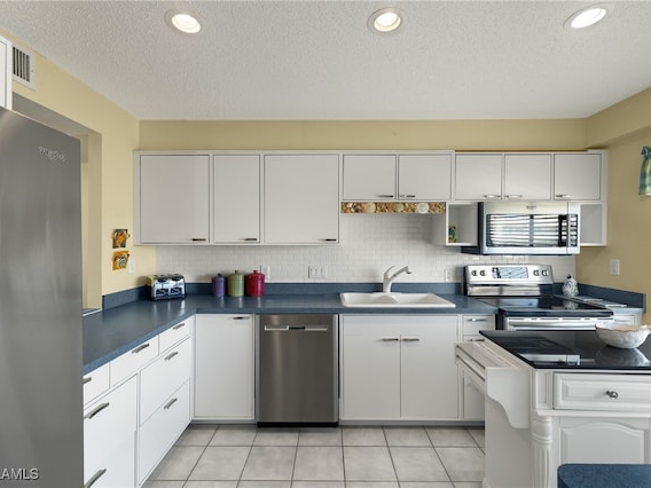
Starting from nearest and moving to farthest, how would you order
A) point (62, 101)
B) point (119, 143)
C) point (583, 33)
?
1. point (583, 33)
2. point (62, 101)
3. point (119, 143)

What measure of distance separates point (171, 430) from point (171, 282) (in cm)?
119

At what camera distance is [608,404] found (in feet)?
4.89

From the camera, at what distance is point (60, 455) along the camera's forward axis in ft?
3.60

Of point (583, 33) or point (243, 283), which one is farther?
point (243, 283)

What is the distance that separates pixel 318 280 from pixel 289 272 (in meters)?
0.27

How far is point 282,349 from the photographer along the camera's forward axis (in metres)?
2.74

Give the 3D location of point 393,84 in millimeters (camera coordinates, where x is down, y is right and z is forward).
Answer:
(-1077, 460, 2483)

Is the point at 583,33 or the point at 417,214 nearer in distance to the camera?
the point at 583,33

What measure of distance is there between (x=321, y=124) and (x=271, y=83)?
79 centimetres

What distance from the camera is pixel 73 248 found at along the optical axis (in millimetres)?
1133

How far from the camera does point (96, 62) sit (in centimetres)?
221

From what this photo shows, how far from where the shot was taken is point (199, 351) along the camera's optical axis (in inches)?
109

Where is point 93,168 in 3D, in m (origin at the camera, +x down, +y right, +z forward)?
(-0.54, -1.68, 2.68)

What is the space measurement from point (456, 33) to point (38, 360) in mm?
2210

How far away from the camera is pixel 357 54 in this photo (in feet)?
6.88

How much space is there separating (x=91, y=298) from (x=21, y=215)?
6.48 ft

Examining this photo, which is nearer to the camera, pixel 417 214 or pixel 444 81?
pixel 444 81

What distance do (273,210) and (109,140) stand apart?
1.33 meters

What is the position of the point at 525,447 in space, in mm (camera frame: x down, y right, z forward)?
(905, 891, 1639)

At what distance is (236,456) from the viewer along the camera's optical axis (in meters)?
2.47

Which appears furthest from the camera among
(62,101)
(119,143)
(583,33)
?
(119,143)

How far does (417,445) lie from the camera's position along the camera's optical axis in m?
2.61
